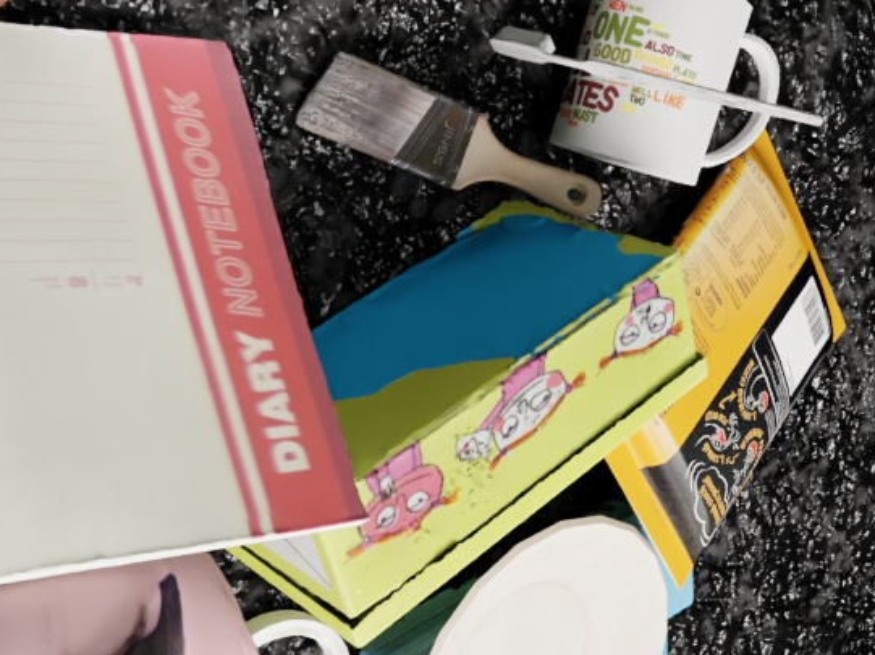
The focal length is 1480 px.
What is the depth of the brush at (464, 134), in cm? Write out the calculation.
Opposite edges: (311, 88), (599, 205)
True span parallel to the image plane ≈ 14.1 cm
Span in pixels = √((599 - 311)² + (205 - 88)²) = 311 px
Depth = focal length × true span / span in pixels = 1480 × 14.1 / 311 = 67.1 cm
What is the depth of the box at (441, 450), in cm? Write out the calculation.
Opposite edges: (250, 569), (663, 244)
True span parallel to the image plane ≈ 23.9 cm
Span in pixels = √((663 - 250)² + (569 - 244)²) = 526 px
Depth = focal length × true span / span in pixels = 1480 × 23.9 / 526 = 67.2 cm
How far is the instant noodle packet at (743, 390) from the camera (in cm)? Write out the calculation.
Opposite edges: (767, 137), (677, 578)
True span parallel to the image plane ≈ 25.2 cm
Span in pixels = √((767 - 677)² + (578 - 137)²) = 450 px
Depth = focal length × true span / span in pixels = 1480 × 25.2 / 450 = 82.9 cm
